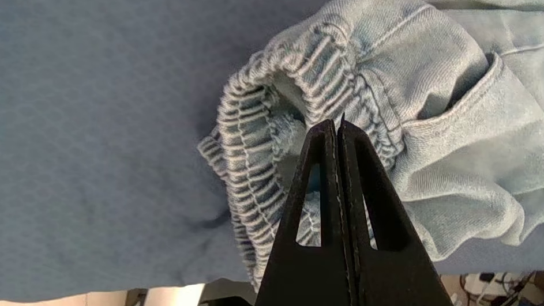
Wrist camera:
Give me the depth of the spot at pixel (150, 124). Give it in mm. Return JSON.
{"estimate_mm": 234}
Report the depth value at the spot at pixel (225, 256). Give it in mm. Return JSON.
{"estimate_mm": 283}
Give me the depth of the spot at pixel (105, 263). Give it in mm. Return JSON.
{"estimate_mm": 257}
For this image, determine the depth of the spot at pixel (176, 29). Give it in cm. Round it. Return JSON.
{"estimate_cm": 23}
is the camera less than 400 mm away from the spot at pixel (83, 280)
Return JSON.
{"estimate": true}
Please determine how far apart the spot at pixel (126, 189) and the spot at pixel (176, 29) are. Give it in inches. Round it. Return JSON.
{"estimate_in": 4}
